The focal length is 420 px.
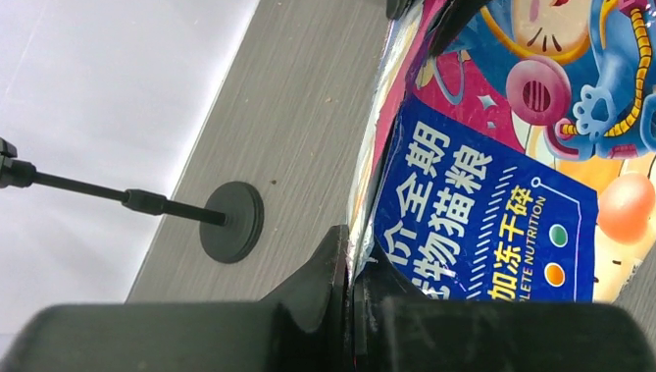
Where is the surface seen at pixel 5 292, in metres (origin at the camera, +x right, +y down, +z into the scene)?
(-0.427, 0.140, 0.588)

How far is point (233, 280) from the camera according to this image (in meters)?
0.557

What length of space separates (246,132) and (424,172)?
46.7cm

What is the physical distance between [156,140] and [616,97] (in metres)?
0.610

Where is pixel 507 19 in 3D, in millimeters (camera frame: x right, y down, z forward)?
(82, -76, 188)

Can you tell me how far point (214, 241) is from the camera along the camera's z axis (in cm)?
57.5

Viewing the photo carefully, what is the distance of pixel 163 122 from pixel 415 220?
22.40 inches

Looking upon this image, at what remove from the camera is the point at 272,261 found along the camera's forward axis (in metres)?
0.524

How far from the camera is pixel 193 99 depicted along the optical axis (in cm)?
67.8

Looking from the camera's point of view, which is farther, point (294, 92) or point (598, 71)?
point (294, 92)

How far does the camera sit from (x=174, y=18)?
0.622m

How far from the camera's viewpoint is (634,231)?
0.692 feet

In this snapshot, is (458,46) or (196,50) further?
(196,50)

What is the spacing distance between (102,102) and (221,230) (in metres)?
0.239

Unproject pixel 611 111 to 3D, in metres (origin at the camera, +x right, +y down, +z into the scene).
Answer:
(0.143, -0.038, 0.203)

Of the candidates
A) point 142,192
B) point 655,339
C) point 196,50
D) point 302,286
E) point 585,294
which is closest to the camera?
point 655,339

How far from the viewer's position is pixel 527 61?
0.192 meters

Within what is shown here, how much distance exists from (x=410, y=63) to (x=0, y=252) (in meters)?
0.637

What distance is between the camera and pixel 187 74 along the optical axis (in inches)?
25.98

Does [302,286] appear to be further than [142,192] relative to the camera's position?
No

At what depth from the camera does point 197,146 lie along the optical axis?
2.227 ft

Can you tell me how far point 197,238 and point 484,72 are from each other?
20.50 inches

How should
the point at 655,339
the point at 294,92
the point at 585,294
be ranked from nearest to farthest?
the point at 655,339 < the point at 585,294 < the point at 294,92
